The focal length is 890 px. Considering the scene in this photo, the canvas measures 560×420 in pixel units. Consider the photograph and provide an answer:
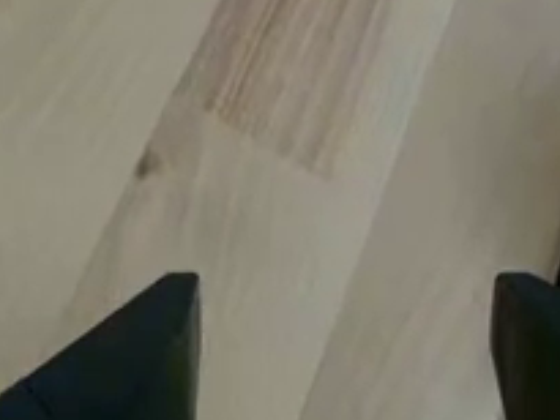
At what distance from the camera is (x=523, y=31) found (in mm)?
203

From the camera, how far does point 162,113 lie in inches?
6.28

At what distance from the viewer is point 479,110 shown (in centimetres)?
19.4

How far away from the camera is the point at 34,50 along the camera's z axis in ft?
0.494

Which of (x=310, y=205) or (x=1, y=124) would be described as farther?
(x=310, y=205)

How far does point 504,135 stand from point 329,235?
0.168 feet

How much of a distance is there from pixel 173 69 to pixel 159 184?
0.022 meters

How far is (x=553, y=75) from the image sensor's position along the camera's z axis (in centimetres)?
20.5

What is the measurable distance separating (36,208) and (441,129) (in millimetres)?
87

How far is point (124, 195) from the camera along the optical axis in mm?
154

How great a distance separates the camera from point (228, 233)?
16.3cm

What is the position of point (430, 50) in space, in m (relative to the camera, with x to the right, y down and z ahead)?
(0.032, -0.035, 0.190)

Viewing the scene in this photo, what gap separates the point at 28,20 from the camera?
15.1 centimetres

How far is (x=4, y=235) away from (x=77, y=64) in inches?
1.29

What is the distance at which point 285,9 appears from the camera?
17.4 cm

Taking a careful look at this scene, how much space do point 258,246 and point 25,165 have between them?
4.5 cm

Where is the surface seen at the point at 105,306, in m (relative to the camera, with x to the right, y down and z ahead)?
(-0.030, 0.016, 0.151)

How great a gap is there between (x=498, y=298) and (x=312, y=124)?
2.99 inches

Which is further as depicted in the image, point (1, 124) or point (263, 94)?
point (263, 94)

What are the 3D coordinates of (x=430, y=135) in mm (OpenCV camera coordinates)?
(31, -16, 187)
